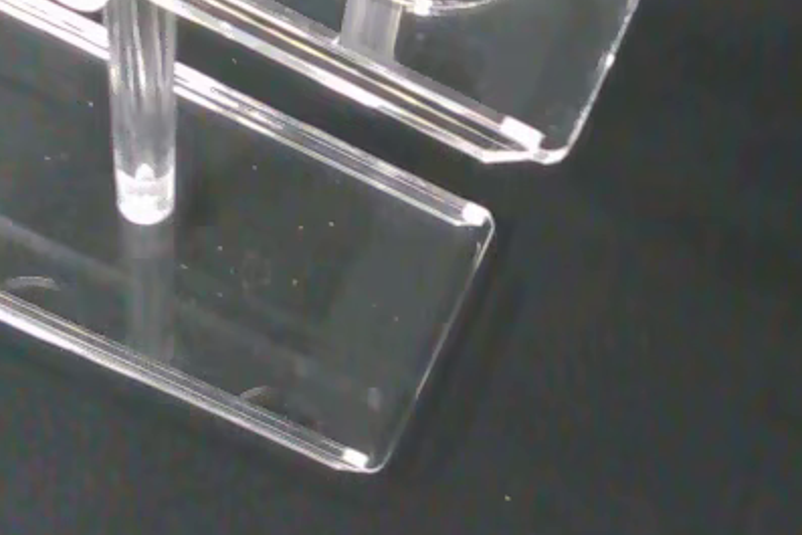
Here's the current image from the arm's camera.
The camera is 36 cm above the table.
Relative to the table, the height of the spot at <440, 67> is 18 cm.
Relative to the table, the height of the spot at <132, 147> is 5 cm.
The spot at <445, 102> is 18 cm above the table.
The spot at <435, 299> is 0 cm above the table.
